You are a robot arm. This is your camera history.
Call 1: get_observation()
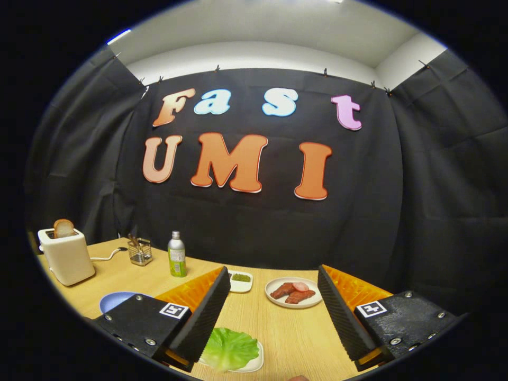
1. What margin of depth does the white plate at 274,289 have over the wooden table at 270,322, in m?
0.175
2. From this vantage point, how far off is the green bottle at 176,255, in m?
0.524
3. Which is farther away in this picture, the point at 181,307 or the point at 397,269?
point at 397,269
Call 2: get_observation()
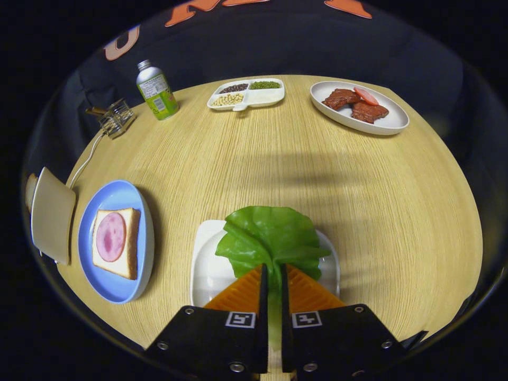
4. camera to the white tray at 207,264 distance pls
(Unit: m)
0.165
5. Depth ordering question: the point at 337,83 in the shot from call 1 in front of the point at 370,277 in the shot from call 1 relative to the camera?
Nope.
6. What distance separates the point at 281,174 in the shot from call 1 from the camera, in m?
0.809
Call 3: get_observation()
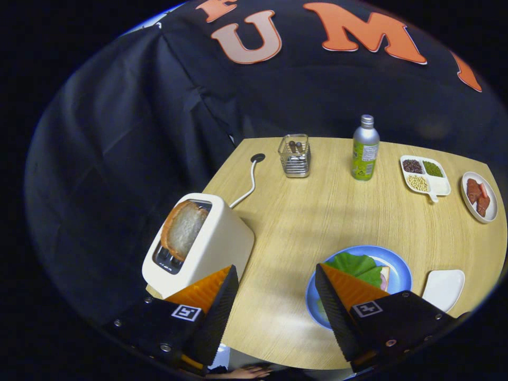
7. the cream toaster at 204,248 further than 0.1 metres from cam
Yep.
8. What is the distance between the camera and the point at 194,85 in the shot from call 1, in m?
0.957
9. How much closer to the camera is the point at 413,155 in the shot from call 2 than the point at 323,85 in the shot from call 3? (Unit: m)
0.308
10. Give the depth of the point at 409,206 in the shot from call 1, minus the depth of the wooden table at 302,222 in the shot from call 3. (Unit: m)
0.237
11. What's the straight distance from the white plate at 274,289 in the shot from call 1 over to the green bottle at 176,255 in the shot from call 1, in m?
0.358
